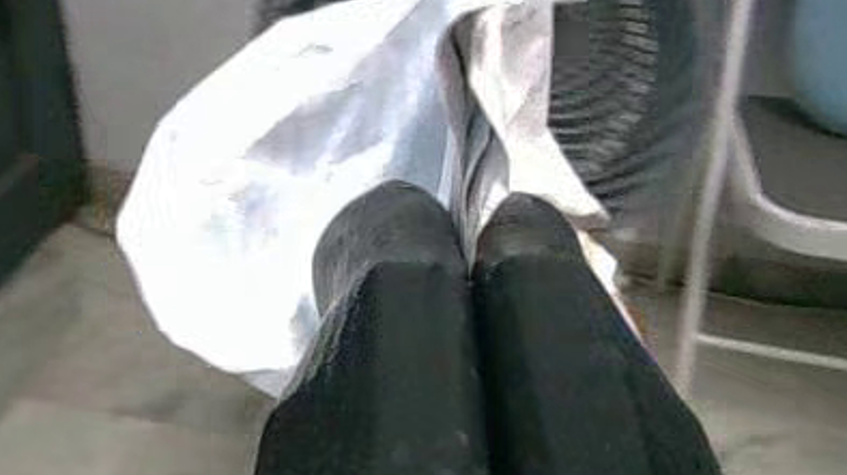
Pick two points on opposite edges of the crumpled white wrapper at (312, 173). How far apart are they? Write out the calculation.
Actual span ~ 5.9 cm
Edges: (117, 235), (547, 100)
Apparent span = sqrt((547 - 117)**2 + (235 - 100)**2) = 451 px
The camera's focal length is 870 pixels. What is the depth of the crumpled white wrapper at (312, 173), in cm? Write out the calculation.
Distance = focal length * actual span / apparent span = 870 * 5.9 / 451 = 11.4 cm
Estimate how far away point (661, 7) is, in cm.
47.5
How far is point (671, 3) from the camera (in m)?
0.47
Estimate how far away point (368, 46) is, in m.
0.12
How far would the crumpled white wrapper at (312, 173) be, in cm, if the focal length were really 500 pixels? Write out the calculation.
Distance = focal length * actual span / apparent span = 500 * 5.9 / 451 = 6.5 cm
